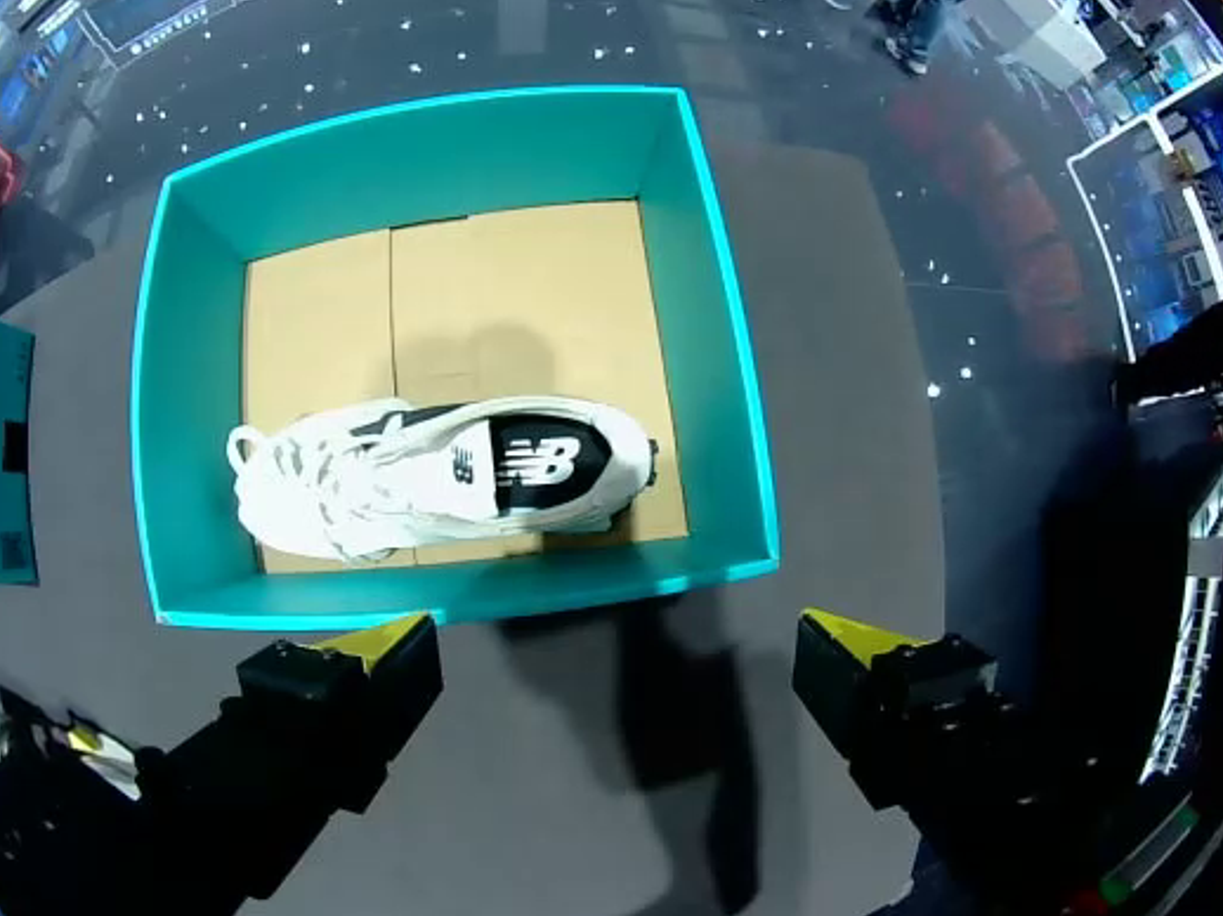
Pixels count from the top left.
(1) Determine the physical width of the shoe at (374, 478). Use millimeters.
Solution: Somewhere near 72 millimeters.
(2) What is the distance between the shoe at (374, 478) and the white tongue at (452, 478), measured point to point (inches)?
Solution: It's about 2.0 inches.
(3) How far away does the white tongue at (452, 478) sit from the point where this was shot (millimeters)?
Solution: 262 millimeters from the camera.
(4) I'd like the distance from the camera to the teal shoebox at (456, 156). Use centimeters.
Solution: Maybe 29.6 centimeters.
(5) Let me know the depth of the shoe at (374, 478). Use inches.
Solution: It's about 10.4 inches away.
